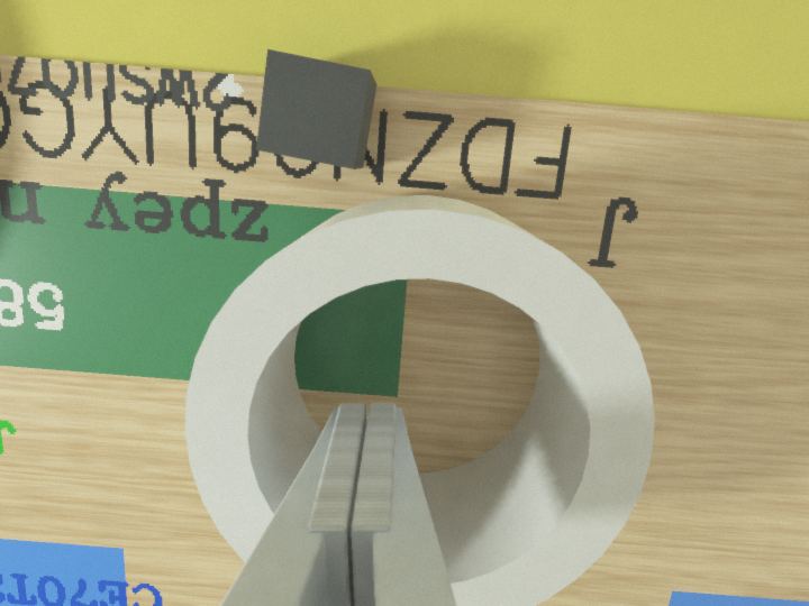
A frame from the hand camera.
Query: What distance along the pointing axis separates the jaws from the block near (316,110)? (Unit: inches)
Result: ~0.6 in
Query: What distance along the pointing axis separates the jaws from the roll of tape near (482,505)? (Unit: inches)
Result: ~0.5 in
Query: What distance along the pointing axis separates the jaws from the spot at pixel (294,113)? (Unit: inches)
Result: ~0.6 in
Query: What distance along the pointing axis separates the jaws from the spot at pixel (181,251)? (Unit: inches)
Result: ~1.5 in
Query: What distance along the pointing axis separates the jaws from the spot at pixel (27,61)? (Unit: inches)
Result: ~1.6 in
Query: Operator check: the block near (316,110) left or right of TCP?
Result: left
